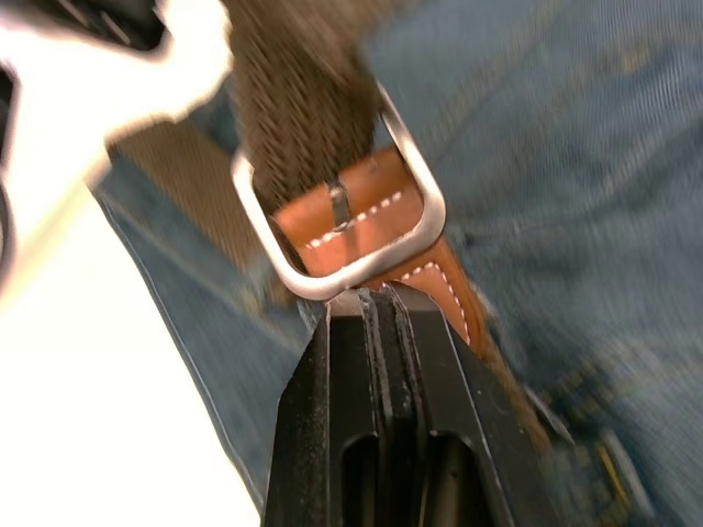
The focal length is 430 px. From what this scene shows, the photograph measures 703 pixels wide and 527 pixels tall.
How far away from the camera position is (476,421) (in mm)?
59

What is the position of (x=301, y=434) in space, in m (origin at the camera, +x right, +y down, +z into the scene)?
(-0.007, 0.024, 0.058)

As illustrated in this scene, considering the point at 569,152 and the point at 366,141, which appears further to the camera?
the point at 569,152

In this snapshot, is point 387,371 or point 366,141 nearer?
point 387,371

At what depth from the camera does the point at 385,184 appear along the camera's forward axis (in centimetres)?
10.7

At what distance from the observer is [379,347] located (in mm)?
70

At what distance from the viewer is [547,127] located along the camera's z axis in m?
0.178

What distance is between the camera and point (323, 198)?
0.355 feet

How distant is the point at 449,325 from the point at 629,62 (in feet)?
0.553

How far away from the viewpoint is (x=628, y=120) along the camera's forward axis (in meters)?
0.169

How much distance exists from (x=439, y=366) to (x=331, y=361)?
16mm

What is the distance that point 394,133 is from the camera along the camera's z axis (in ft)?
0.363

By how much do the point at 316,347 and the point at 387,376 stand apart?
0.039ft

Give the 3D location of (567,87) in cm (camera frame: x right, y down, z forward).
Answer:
(9.2, -7.4, 18.2)

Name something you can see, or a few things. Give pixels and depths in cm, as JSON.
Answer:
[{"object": "buckle", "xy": [341, 213], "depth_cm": 10.7}]

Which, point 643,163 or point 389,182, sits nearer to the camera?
point 389,182

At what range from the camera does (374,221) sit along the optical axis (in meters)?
0.105

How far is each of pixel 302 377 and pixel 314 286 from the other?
0.042 m
